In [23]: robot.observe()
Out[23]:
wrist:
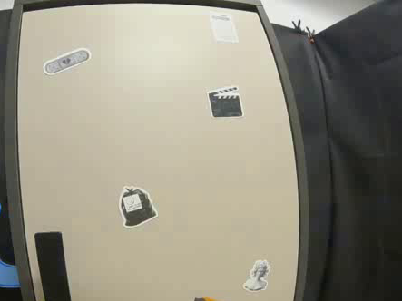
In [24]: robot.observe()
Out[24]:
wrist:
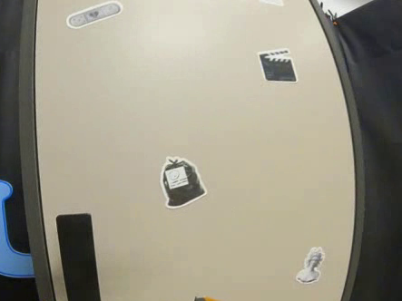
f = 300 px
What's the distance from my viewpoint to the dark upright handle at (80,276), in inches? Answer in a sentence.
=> The depth of the dark upright handle at (80,276) is 9 in.
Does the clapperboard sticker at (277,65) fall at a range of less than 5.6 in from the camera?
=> nope
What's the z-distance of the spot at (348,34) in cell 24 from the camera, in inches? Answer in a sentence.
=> The estimated depth of the spot at (348,34) in cell 24 from the camera is 41 in.
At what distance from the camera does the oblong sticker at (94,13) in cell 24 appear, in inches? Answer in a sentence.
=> The camera is separated from the oblong sticker at (94,13) in cell 24 by 10 in.
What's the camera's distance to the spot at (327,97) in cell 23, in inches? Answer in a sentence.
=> The depth of the spot at (327,97) in cell 23 is 45 in.
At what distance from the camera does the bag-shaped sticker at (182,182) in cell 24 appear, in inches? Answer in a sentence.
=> The estimated depth of the bag-shaped sticker at (182,182) in cell 24 from the camera is 10 in.
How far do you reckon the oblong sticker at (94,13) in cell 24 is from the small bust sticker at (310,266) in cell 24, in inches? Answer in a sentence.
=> Measured point to point, the oblong sticker at (94,13) in cell 24 and the small bust sticker at (310,266) in cell 24 are 15 in apart.
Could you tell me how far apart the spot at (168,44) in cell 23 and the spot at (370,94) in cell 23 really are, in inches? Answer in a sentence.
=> Between the spot at (168,44) in cell 23 and the spot at (370,94) in cell 23, the distance is 36 in.
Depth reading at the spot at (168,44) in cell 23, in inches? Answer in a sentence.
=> In camera coordinates, the spot at (168,44) in cell 23 has a depth of 14 in.
